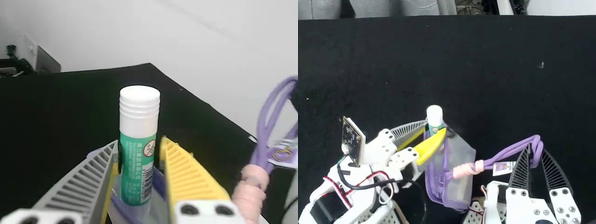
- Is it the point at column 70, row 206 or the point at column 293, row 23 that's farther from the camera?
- I'd go with the point at column 293, row 23.
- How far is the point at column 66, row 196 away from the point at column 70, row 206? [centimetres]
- I get 0.6 cm.
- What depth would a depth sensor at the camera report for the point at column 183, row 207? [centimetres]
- Somewhere near 7.6 cm.
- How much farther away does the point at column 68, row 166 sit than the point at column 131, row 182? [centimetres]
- Just about 23.8 cm.
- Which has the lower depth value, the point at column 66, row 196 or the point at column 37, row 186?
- The point at column 66, row 196 is in front.
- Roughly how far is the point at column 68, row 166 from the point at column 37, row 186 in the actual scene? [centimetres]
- approx 5.7 cm
